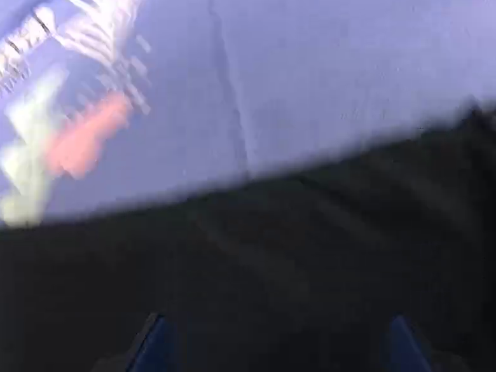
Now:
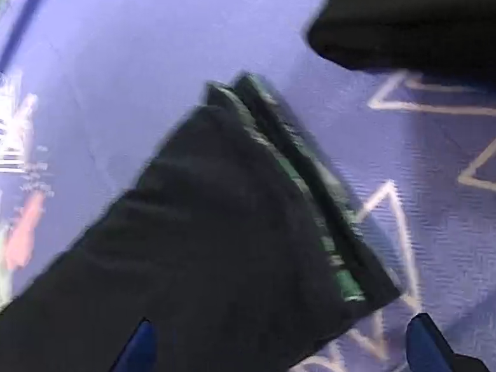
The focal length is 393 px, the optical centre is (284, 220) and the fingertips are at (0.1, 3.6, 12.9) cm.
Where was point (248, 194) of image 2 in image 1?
[476, 252]
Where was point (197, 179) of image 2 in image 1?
[418, 208]
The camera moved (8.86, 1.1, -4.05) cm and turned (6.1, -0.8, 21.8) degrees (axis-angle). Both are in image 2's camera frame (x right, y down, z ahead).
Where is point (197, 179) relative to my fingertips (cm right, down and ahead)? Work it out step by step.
Same point in image 1: (418, 208)
Lens distortion: small
Corrected for the turn = (418, 208) rotated by (-6.1, 0.8, -21.8) degrees = (417, 199)
Shift in x = 417 − 197 = 220 px
Pixels from centre = 417 − 284 = 133 px
Depth = (focal length × move right − pixels from centre × move ahead) ÷ shift = (393 × 8.86 − 133 × (-4.05)) ÷ 220 = (3481.98 − (-538.65)) ÷ 220 = 4020.63 ÷ 220 = 18.3 cm
Right of the camera = (x − centre x) × depth ÷ focal length = (197 − 284) × 18.3 ÷ 393 = -4.1 cm
Down from the camera = (y − centre y) × depth ÷ focal length = (179 − 220) × 18.3 ÷ 393 = -1.9 cm
From the fingertips = (right, down, depth) − fingertips = (-4.1, -1.9, 18.3) − (0.1, 3.6, 12.9) = (-4.2, -5.5, 5.4) cm
Between the fingers? no
